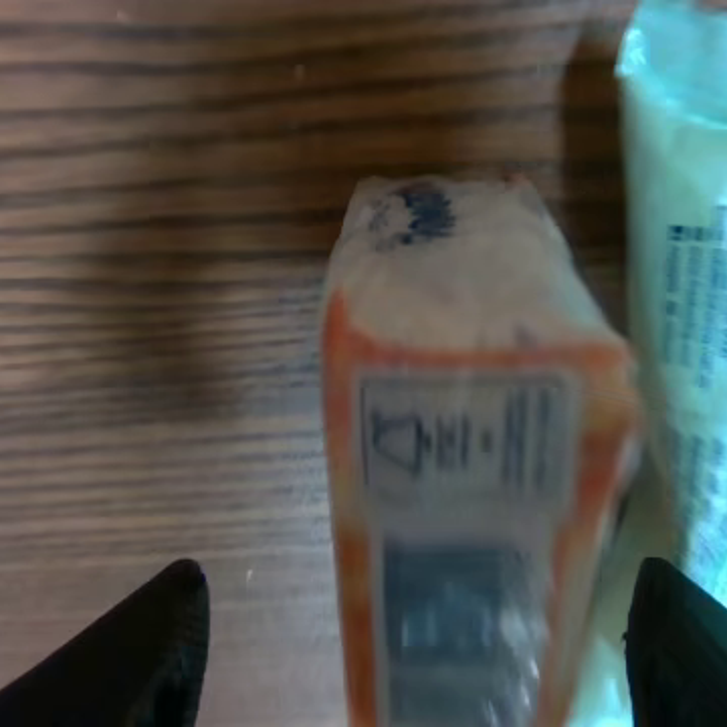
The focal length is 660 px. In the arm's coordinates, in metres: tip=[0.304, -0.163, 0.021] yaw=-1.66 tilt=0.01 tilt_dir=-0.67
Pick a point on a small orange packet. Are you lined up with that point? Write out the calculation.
Small orange packet: pixel (481, 410)
Spot straight below the gripper: (404, 481)
Error right in the picture ≈ 0.006 m
Error up in the picture ≈ 0.043 m
Picture right, in the arm's axes = (cos(yaw), sin(yaw)) = (cos(-1.66), sin(-1.66)) = (-0.089, -0.996)
Picture up, in the arm's axes = (-sin(yaw), cos(yaw)) = (0.996, -0.089)
Move = error right × picture right + error up × picture up = 0.006 × (-0.089, -0.996) + 0.043 × (0.996, -0.089) = (0.042, -0.010) m
Goal = tip + move = (0.304, -0.163) + (0.042, -0.010) = (0.346, -0.173) m
Distance to move = √(0.042² + (-0.010)²) = 0.043 m
Lined up (within 0.02 m)? 0.043 ≥ 0.02, so no
